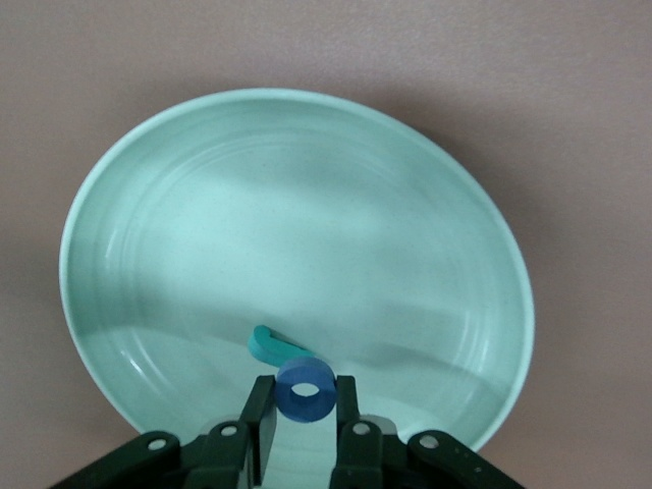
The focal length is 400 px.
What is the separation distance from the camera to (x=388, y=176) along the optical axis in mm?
148

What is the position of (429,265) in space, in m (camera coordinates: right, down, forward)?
(0.042, 0.007, 0.164)

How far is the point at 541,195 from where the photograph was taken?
0.156 metres

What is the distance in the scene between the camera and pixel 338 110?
12.8 cm

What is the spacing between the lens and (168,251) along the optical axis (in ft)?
0.580

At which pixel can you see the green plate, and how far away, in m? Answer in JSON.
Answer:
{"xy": [306, 204], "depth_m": 0.162}

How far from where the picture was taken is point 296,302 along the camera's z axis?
0.181 m

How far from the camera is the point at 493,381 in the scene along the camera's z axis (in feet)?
0.542

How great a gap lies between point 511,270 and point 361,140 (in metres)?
0.072

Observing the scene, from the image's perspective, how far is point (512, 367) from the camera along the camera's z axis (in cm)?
15.7

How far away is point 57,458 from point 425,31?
317mm

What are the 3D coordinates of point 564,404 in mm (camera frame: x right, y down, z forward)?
(117, 78, 194)

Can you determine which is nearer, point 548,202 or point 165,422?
point 548,202

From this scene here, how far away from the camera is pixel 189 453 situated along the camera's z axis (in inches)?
4.43

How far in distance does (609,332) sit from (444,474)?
12.8 centimetres

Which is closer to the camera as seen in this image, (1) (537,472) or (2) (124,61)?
(2) (124,61)

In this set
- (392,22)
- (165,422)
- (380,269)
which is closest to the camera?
(392,22)

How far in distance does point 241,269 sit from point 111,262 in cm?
5.6
